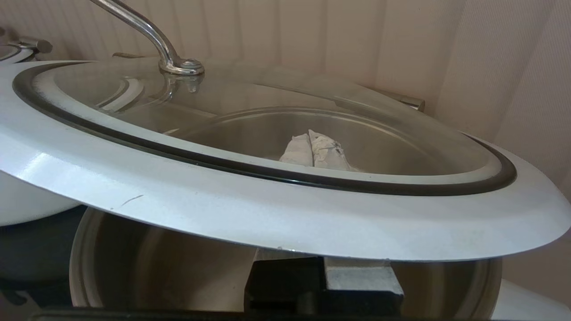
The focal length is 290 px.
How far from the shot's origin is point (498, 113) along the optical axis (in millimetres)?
322

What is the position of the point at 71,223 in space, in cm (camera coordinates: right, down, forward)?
(-28.8, 7.9, 38.3)

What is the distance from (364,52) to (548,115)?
212 mm

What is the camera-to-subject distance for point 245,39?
0.471 metres

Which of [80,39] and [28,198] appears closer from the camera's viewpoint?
[28,198]

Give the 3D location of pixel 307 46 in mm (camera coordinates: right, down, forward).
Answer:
(31, -173, 419)

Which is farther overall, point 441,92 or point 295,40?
point 295,40

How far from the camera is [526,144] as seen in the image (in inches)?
12.52

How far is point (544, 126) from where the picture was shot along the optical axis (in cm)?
30.3

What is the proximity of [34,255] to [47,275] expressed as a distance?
42 millimetres

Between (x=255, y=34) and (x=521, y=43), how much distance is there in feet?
1.129

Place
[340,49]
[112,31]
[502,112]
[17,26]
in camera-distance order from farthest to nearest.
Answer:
1. [17,26]
2. [112,31]
3. [340,49]
4. [502,112]

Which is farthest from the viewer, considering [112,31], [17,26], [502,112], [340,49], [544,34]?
[17,26]

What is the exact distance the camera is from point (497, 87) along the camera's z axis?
31.2 centimetres

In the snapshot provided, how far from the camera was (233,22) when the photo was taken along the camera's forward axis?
0.467 m

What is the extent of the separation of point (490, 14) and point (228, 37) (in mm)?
371

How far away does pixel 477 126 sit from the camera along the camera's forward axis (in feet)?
1.122

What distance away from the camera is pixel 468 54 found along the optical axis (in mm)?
313

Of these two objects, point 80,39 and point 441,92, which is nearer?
point 441,92

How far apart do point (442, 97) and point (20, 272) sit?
53.4cm

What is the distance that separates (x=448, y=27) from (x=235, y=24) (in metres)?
0.315

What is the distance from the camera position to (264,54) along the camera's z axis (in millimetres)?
467

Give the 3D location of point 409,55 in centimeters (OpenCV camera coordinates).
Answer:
(15.1, -13.4, 35.0)
